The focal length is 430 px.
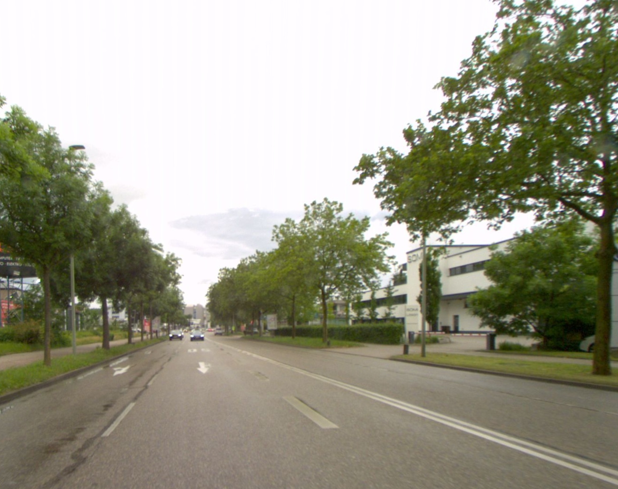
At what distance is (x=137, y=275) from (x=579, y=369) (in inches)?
775

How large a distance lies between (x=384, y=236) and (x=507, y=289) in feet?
53.9

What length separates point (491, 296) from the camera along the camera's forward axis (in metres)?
25.0

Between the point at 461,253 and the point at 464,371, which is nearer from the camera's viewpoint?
the point at 464,371

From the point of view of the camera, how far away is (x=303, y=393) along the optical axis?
10.2 metres

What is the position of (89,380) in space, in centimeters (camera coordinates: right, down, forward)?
(-737, 444, 1278)

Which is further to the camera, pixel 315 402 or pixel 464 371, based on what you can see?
pixel 464 371

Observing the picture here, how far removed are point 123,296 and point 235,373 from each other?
628 inches

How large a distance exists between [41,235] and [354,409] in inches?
470

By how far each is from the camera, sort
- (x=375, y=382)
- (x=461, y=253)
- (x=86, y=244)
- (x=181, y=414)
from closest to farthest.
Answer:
(x=181, y=414) → (x=375, y=382) → (x=86, y=244) → (x=461, y=253)

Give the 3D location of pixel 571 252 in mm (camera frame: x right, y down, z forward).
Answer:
(12156, 758, 25276)

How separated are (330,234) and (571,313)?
624 inches

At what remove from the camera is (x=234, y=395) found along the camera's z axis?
989 centimetres

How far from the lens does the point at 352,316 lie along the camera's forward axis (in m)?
82.9

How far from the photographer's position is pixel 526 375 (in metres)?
15.6

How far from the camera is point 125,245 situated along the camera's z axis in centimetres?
2459

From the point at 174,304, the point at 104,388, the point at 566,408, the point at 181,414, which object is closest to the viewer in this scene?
the point at 181,414

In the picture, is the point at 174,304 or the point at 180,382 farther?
the point at 174,304

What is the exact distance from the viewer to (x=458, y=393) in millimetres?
11246

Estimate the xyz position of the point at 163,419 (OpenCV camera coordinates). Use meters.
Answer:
(-2.63, 3.15, 7.10)

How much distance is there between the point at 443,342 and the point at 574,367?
1890 centimetres

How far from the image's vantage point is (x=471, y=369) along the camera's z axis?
58.3ft

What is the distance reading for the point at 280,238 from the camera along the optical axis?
37.6 meters
